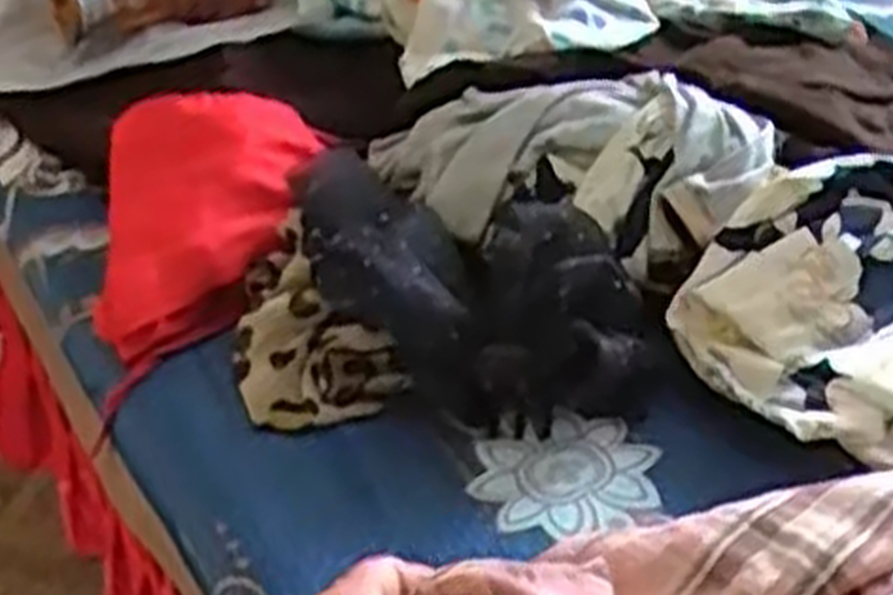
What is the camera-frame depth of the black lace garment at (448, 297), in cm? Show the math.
Edge pixels: (308, 260), (648, 345)
True size across the line of sight ≈ 17.9 cm
Size in pixels = sqrt((648 - 308)^2 + (345 - 260)^2) = 350 px
Focal length ≈ 1330 px
Depth = focal length * true size / size in pixels = 1330 * 17.9 / 350 = 68.0 cm
